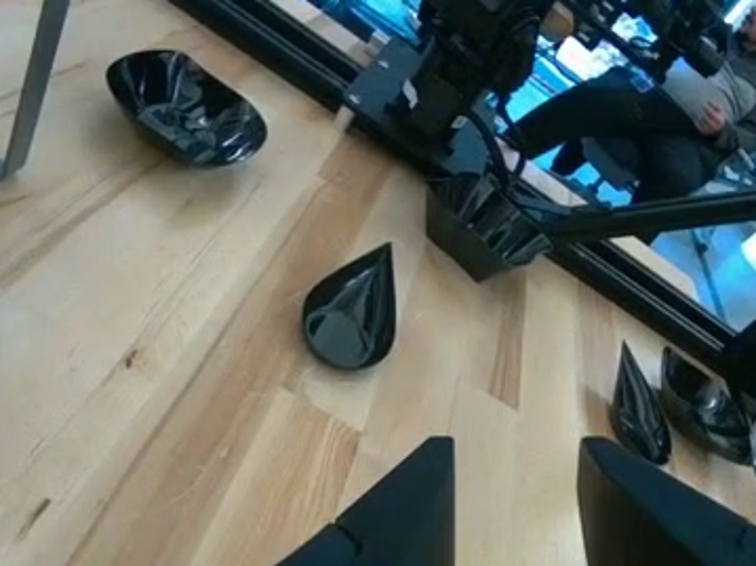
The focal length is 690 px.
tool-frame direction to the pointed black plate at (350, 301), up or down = Down.
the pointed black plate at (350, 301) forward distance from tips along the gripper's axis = 24.4cm.
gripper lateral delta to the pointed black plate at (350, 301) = Left 6.7cm.
